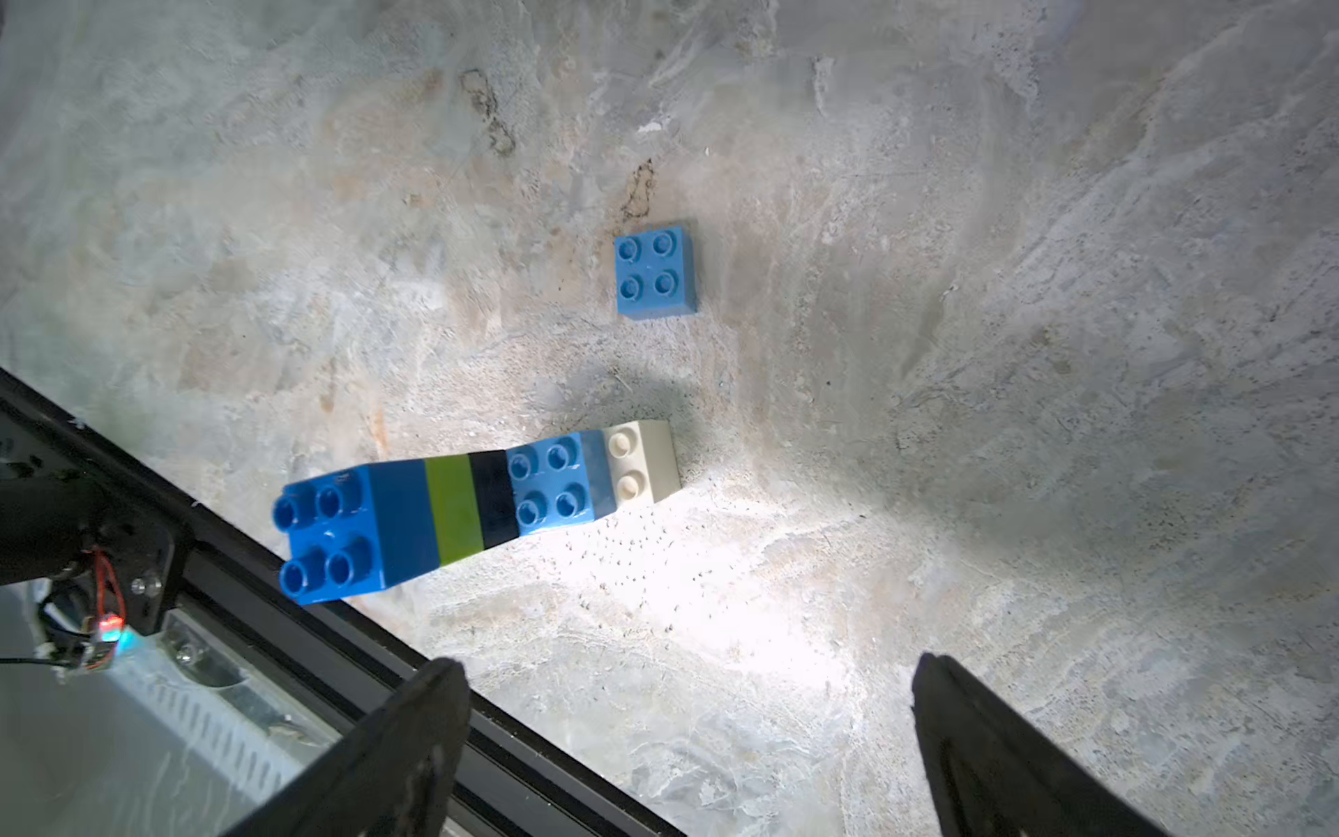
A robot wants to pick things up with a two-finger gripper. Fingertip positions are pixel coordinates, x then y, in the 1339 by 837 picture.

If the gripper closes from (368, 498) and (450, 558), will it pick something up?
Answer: No

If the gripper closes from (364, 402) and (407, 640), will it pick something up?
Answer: Yes

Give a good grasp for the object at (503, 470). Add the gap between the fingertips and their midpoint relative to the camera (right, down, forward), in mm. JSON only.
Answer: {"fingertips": [[452, 598], [453, 426]], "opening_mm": 55, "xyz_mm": [-78, 32, 160]}

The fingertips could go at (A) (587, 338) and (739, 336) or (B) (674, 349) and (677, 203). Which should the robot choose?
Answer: B

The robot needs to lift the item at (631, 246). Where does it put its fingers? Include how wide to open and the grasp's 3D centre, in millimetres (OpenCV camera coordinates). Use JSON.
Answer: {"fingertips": [[604, 284], [717, 271]], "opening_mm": 54, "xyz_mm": [-10, -58, 217]}

